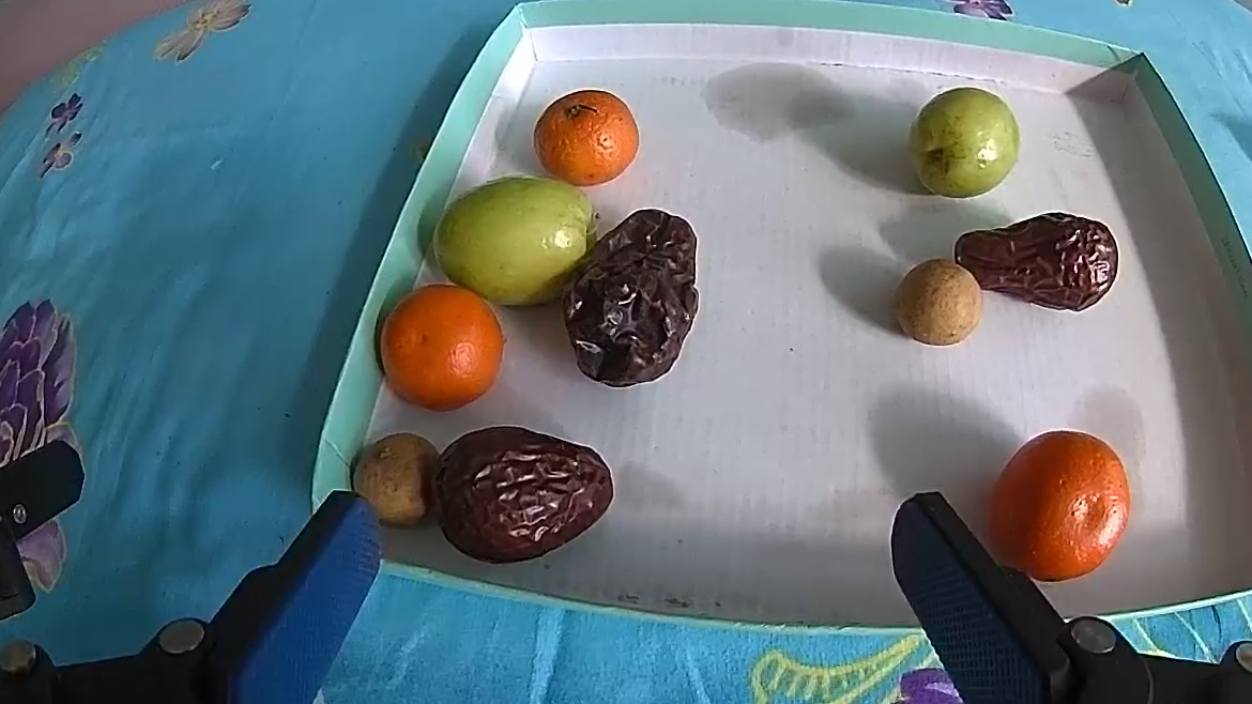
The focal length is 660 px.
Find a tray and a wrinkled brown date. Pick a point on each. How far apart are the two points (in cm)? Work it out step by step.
Tray: at (762, 467), depth ≈ 17.5 cm
Wrinkled brown date: at (513, 490), depth ≈ 15.0 cm
Difference across the image ≈ 6.4 cm
Depth difference = 17.5 − 15.0 = 2.5 cm
Straight-line distance = √(difference across the image² + depth difference²) = √(6.4² + 2.5²) = 6.9 cm
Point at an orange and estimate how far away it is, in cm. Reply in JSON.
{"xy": [1059, 495], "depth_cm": 12.9}
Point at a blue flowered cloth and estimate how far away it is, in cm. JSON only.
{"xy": [143, 273], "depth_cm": 24.7}
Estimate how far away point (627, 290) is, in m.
0.170
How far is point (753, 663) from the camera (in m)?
0.148
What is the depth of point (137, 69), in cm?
35.5
